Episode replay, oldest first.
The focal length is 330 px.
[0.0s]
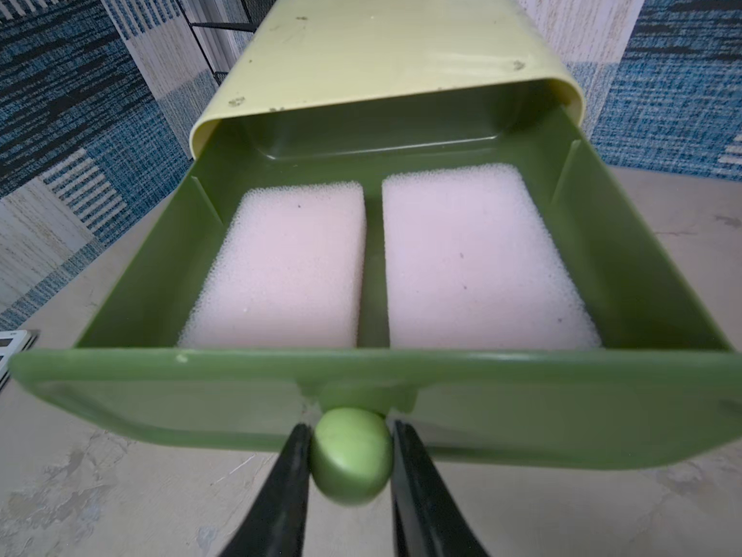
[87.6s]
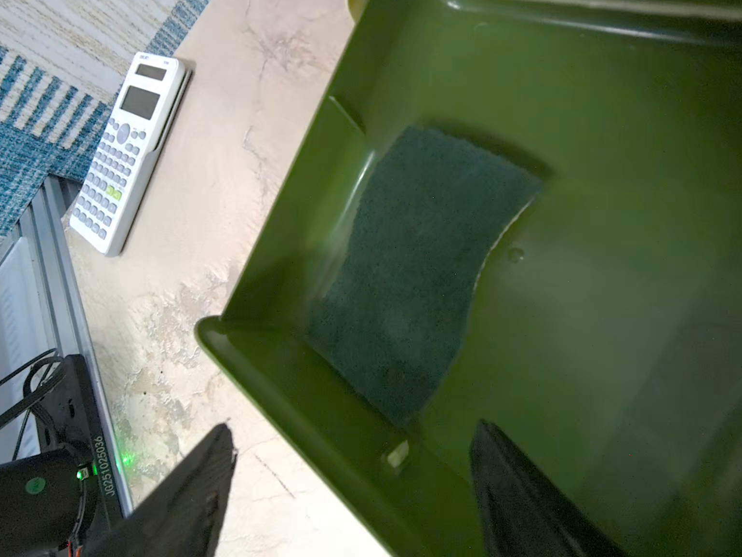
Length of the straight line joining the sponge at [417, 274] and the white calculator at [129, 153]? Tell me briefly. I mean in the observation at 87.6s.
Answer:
About 28.0 cm.
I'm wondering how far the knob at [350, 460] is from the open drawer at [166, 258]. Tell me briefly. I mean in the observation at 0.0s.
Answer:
Estimated: 12.4 cm.
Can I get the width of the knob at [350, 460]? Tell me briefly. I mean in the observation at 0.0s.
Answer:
I'd say 2.1 cm.
